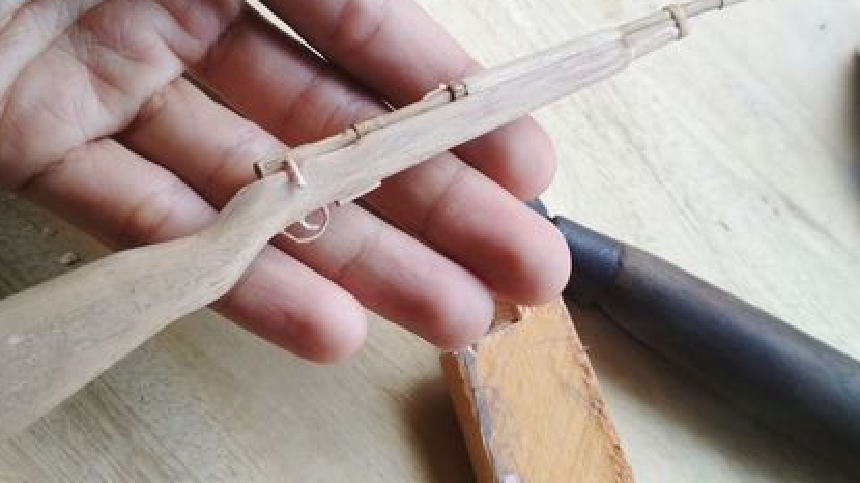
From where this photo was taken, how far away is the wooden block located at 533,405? 337 mm
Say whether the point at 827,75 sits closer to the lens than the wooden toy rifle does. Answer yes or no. no
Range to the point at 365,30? 338 mm
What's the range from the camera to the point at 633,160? 387 mm
